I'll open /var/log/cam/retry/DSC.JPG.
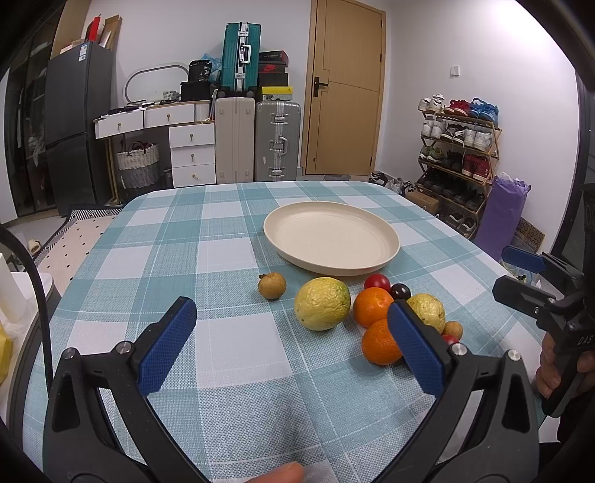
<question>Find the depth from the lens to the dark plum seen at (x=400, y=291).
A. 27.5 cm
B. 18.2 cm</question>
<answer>A.</answer>
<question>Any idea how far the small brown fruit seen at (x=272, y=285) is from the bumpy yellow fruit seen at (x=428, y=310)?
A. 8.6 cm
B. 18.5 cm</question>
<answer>B.</answer>
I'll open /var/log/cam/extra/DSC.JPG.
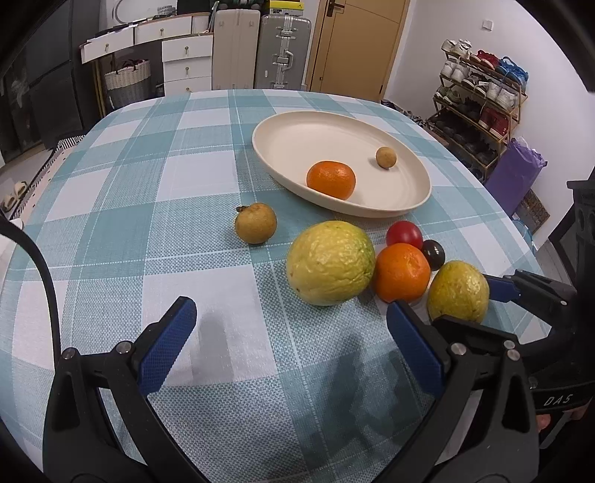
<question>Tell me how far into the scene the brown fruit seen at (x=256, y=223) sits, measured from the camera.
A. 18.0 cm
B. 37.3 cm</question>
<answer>A.</answer>
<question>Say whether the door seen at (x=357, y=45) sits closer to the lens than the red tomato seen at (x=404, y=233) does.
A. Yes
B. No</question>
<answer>B.</answer>
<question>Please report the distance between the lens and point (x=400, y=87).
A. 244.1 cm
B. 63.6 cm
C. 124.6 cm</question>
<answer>A.</answer>
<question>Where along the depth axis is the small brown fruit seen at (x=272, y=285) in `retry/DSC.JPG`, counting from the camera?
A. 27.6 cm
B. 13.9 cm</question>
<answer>A.</answer>
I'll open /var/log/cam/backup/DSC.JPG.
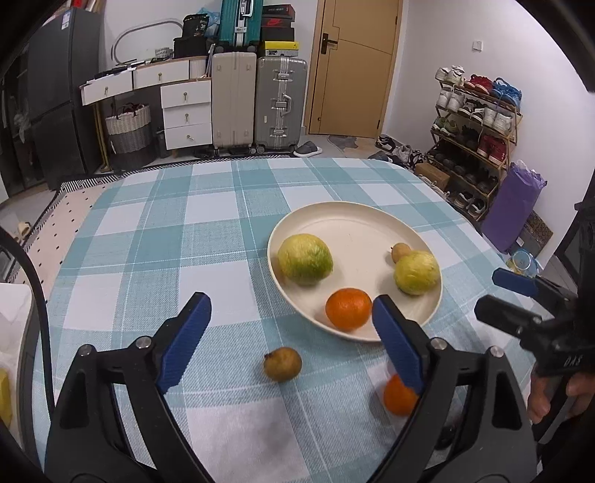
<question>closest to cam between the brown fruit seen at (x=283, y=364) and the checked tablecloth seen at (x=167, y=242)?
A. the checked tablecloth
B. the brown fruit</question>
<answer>B.</answer>
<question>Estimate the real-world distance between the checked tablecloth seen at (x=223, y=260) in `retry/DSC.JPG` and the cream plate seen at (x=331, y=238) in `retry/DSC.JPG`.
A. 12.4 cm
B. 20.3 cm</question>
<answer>B.</answer>
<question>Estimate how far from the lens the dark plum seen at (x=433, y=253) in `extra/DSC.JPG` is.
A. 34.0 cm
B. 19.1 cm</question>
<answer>B.</answer>
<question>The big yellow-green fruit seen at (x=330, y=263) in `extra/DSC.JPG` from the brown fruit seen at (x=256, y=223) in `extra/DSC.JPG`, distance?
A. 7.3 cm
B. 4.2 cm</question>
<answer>A.</answer>
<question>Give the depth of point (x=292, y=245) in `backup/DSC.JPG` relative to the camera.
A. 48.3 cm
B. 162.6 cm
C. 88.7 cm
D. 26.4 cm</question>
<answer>D.</answer>
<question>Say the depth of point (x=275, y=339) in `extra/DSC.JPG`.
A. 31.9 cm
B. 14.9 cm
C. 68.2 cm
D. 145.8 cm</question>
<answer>B.</answer>
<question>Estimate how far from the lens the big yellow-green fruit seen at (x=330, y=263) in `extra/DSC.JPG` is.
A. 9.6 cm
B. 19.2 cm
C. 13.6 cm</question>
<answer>C.</answer>
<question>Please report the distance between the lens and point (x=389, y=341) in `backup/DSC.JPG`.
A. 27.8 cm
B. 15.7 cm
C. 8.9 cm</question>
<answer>C.</answer>
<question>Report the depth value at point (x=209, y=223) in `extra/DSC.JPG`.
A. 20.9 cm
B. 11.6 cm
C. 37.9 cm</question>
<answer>A.</answer>
